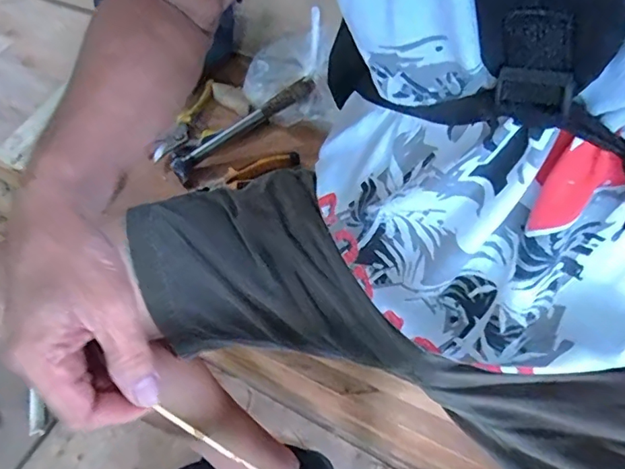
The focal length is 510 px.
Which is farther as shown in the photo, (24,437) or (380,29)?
(24,437)

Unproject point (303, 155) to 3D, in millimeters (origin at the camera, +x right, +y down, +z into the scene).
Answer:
(-14, -117, 752)

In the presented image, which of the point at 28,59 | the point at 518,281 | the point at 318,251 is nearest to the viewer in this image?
the point at 518,281

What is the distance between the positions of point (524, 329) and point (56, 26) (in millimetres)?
962

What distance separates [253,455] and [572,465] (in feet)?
1.197

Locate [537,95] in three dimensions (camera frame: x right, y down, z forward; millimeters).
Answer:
(96, -60, 225)

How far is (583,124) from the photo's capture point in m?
0.242

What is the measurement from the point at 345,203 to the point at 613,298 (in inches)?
7.97

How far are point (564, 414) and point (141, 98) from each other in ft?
1.296

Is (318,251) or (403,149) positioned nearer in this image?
(403,149)

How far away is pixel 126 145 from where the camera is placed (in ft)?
1.129

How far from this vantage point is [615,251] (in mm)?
303

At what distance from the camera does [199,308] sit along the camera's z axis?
1.620ft

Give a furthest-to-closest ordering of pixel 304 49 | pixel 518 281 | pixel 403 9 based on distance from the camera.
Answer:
pixel 304 49
pixel 518 281
pixel 403 9

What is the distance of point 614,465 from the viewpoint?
37.9 centimetres

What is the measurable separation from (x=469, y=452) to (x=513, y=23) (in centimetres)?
55.4

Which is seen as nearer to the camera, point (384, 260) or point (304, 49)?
point (384, 260)

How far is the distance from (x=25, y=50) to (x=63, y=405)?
828 mm

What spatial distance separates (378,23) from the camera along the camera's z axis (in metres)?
0.251

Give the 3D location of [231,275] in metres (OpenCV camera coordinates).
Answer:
(-0.079, 0.040, 0.483)

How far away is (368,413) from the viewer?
0.672 meters

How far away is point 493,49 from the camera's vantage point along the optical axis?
22.4 cm

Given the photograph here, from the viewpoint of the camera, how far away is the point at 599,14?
0.633 ft
